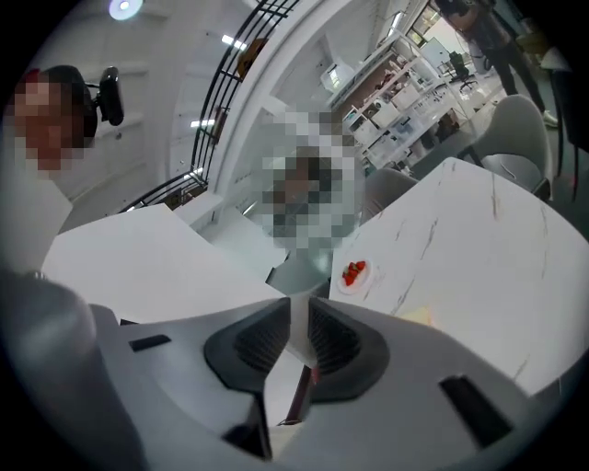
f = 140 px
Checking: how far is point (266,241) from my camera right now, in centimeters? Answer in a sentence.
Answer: The distance between the lens and point (266,241) is 438.6 centimeters.
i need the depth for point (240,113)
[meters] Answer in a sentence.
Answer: Point (240,113) has a depth from the camera of 1.727 meters.
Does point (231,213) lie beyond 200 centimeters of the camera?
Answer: yes
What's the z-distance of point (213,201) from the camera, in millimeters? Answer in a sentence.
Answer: The camera sees point (213,201) at a depth of 2908 millimeters.
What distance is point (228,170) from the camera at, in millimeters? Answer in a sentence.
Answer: Point (228,170) lies at roughly 2515 millimeters from the camera.
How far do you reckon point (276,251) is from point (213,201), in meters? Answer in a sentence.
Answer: The vector from point (276,251) to point (213,201) has a length of 2.358 meters.
